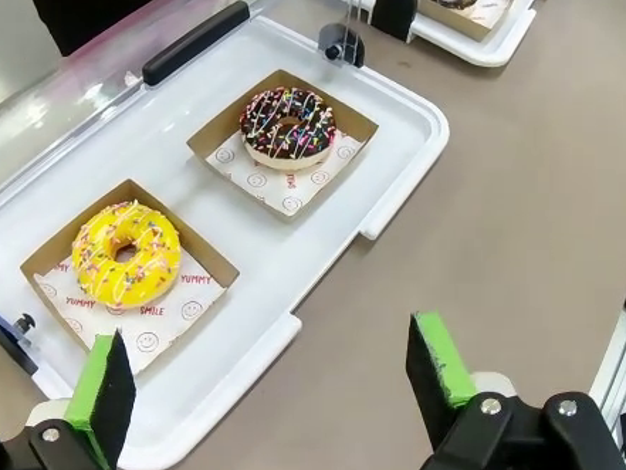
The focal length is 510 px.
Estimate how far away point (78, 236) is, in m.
0.431
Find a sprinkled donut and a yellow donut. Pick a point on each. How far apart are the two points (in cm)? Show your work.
Sprinkled donut: pixel (287, 121), depth ≈ 50.4 cm
Yellow donut: pixel (119, 284), depth ≈ 39.9 cm
Offset across the image ≈ 20.0 cm
Depth offset = 50.4 - 39.9 = 10.5 cm
Straight-line distance = sqrt(offset across the image^2 + depth offset^2) = sqrt(20.0^2 + 10.5^2) = 22.6 cm
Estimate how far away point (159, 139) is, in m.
0.525
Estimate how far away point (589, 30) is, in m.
0.666
